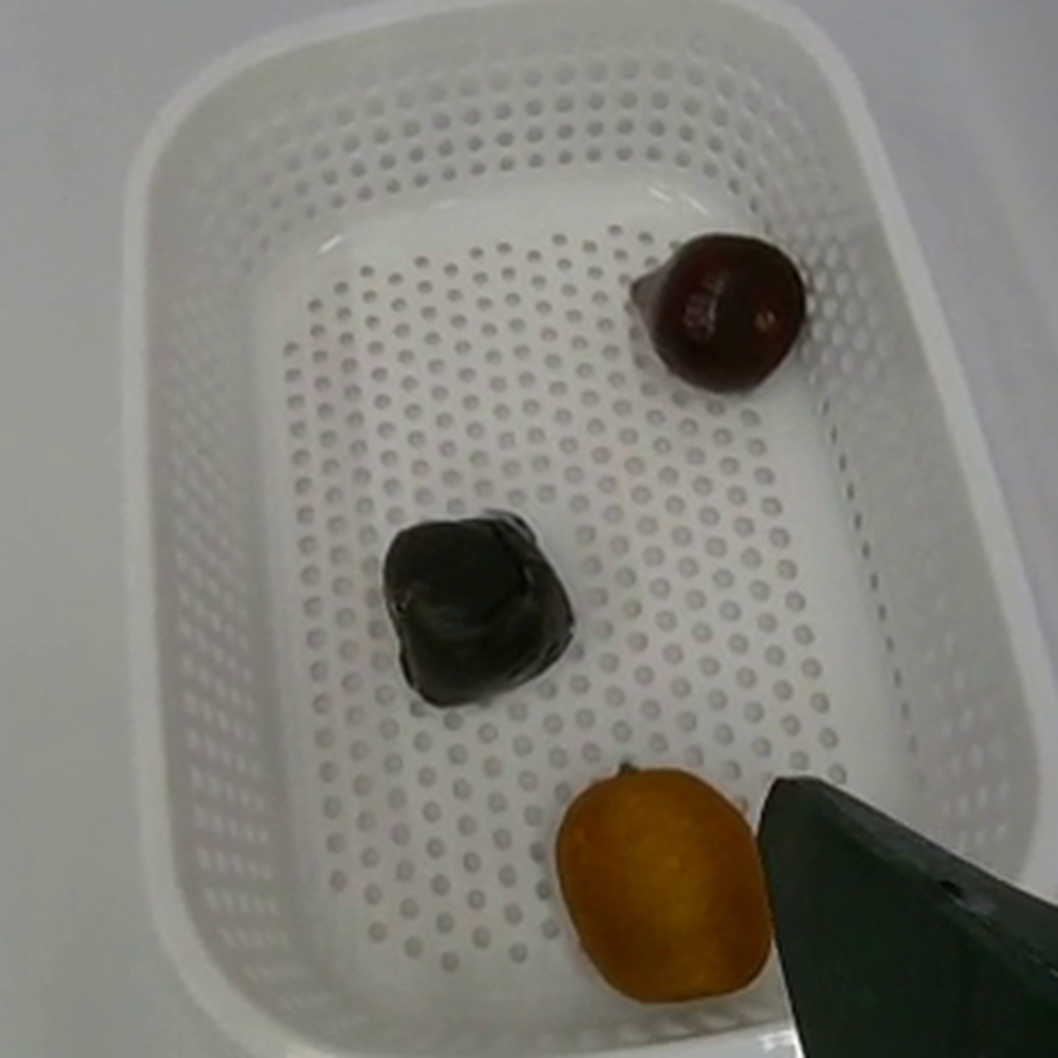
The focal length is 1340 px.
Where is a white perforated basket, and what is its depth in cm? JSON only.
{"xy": [401, 213], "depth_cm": 51.5}
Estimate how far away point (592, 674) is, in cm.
44.1
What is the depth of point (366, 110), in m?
0.480
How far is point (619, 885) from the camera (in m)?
0.372
